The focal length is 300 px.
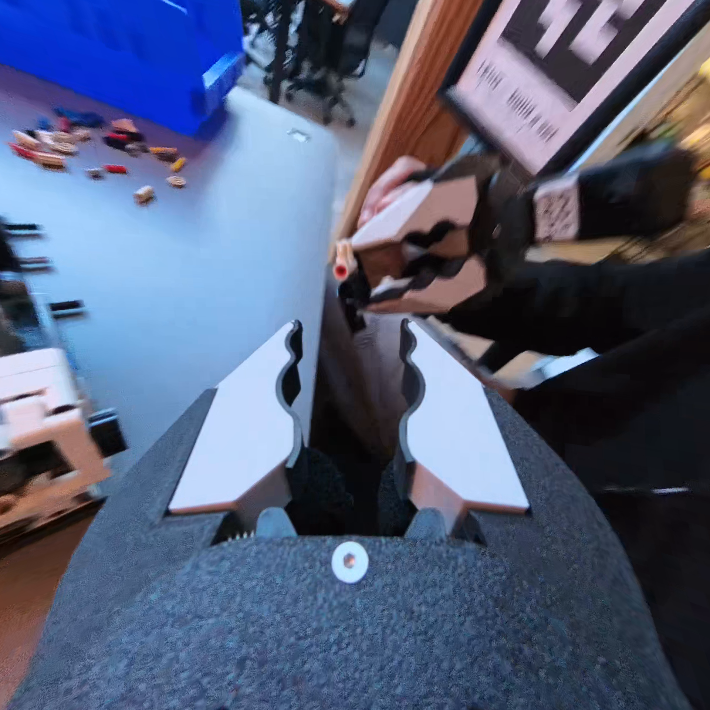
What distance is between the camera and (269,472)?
6.8 cm

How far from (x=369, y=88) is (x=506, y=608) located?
198.11 inches

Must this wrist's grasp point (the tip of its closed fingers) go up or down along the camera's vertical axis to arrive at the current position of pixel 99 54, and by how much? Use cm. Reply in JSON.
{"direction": "up", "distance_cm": 26.4}

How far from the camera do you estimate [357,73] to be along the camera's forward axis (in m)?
2.697

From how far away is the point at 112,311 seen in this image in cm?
18.5

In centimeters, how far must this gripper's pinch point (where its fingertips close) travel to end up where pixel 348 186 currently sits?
229.6

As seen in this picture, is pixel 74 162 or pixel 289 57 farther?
pixel 289 57

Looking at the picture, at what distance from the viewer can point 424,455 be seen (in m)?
0.072

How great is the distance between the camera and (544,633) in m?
0.042

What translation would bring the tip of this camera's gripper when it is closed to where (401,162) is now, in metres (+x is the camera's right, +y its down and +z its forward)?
(0.031, -0.115, 0.048)

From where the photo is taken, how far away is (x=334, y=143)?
1.568ft

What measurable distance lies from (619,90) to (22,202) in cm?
56.4

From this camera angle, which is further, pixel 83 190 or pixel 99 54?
pixel 99 54

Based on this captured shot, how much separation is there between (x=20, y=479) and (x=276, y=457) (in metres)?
0.098

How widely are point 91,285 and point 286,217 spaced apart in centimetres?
18.6

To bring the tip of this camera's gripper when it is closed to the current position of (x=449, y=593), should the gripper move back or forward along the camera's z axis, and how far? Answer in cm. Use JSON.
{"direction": "back", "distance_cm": 10.7}

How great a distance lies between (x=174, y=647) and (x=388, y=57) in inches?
253.69

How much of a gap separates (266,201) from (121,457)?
275 mm

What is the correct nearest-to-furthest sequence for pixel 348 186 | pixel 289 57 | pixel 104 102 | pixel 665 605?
pixel 665 605, pixel 104 102, pixel 348 186, pixel 289 57

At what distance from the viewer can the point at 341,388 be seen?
451 mm

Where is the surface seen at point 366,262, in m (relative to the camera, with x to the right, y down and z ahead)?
(0.006, -0.048, 0.154)

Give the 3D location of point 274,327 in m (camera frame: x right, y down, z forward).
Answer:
(-0.061, -0.021, 0.227)

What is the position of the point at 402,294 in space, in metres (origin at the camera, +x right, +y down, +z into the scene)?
(0.025, -0.033, 0.160)

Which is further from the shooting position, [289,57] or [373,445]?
[289,57]

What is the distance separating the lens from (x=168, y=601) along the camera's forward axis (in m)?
0.045

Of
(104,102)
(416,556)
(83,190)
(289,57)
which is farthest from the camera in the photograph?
(289,57)

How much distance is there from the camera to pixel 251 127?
1.317 ft
